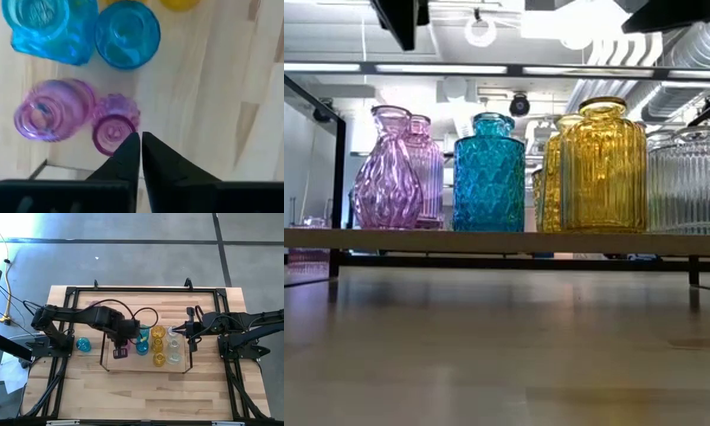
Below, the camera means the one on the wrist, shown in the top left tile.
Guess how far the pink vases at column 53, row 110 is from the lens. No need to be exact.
16 centimetres
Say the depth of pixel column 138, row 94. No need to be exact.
27 centimetres
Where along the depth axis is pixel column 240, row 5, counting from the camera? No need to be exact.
32 centimetres
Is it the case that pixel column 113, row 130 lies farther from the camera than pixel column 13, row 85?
no
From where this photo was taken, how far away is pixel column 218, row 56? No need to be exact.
32 centimetres
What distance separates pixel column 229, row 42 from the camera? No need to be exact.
32 centimetres
